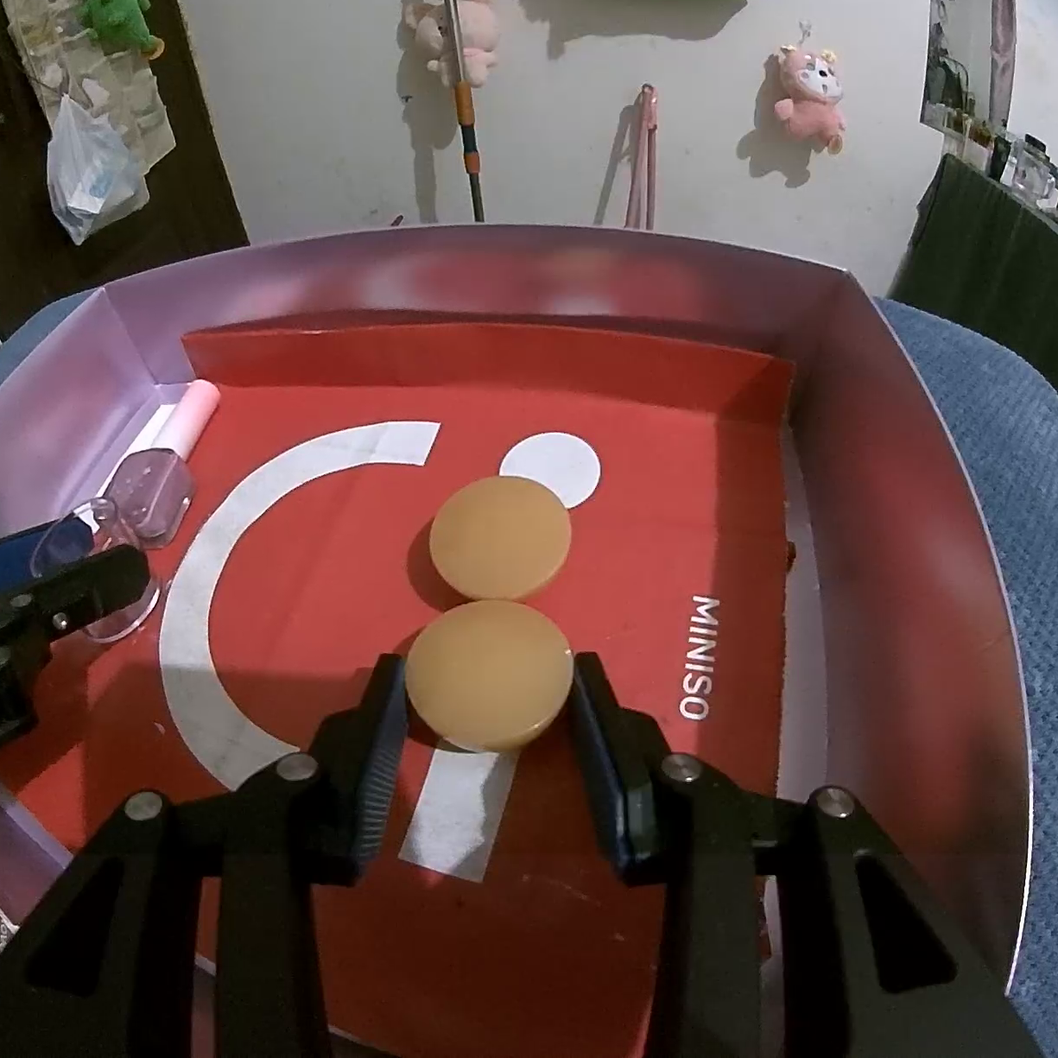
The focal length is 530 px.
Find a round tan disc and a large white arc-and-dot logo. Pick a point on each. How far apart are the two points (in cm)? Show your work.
Round tan disc: pixel (486, 674), depth: about 11.5 cm
Large white arc-and-dot logo: pixel (463, 798), depth: about 11.6 cm
Difference across the image: about 3.3 cm
Depth difference = 11.6 - 11.5 = 0.1 cm
Total distance = sqrt(difference across the image^2 + depth difference^2) = sqrt(3.3^2 + 0.1^2) = 3.3 cm
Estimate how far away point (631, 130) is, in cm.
89.5
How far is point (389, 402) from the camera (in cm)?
19.9
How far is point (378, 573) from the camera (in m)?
0.16
